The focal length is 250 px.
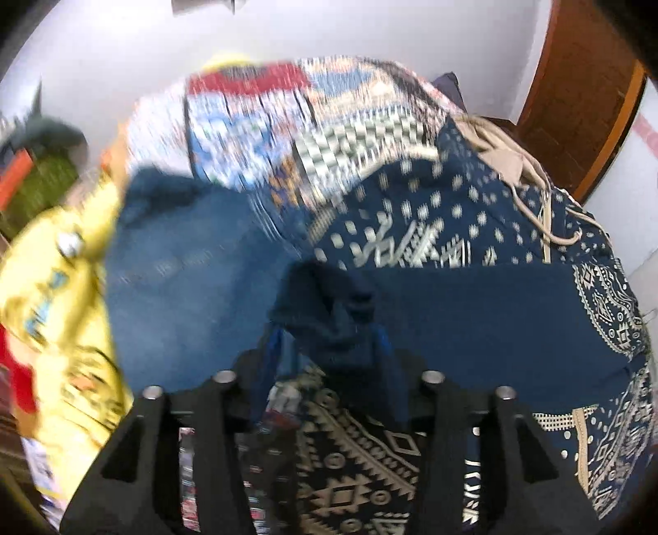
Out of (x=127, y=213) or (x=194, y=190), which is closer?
(x=127, y=213)

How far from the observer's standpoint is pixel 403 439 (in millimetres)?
129

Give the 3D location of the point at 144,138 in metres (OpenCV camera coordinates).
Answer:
(-0.277, -0.190, 0.263)

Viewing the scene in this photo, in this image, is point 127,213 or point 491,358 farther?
point 127,213

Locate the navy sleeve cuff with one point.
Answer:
(329,305)

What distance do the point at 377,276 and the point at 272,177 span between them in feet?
0.756

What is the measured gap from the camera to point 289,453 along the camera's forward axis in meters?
0.125

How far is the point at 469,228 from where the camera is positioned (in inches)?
7.82

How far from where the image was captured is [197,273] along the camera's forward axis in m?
0.240

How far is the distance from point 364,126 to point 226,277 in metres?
0.262

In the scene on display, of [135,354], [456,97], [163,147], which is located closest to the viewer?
[135,354]

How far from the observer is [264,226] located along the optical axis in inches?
10.22

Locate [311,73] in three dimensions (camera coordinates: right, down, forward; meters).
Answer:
(-0.040, -0.404, 0.418)

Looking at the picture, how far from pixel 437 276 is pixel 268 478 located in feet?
0.619

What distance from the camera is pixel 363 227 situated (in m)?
0.202

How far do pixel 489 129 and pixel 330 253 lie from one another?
43.4cm

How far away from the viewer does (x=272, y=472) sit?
4.62 inches

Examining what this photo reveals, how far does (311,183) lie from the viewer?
299 mm
